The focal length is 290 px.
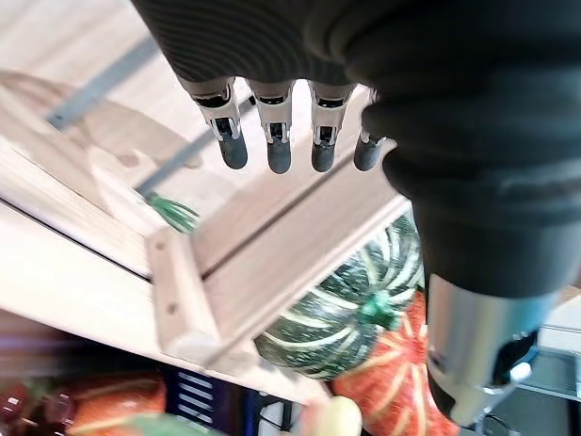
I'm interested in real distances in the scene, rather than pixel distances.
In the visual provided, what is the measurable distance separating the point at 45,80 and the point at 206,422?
404 millimetres

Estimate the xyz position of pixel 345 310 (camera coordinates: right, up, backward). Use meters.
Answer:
(0.049, -0.083, -0.257)

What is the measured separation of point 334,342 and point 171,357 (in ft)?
0.479

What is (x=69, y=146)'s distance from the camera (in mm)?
223

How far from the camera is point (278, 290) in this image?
0.214 metres

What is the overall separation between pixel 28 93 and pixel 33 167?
5.9cm

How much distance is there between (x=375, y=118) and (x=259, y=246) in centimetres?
19.7

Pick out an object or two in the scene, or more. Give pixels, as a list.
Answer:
- orange pumpkin [389, 397]
- green striped squash [342, 311]

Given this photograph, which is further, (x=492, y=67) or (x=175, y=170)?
(x=175, y=170)

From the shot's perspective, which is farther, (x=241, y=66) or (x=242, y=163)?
(x=242, y=163)

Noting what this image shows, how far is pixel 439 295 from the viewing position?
0.059 m

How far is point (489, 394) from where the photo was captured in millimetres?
63

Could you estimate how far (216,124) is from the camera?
0.142 meters

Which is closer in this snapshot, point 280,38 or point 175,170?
point 280,38

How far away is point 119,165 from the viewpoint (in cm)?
24.5

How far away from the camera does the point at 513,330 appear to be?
0.176ft

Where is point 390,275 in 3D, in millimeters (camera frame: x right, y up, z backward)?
(98, -57, -283)

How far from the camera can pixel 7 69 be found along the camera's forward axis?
189 millimetres
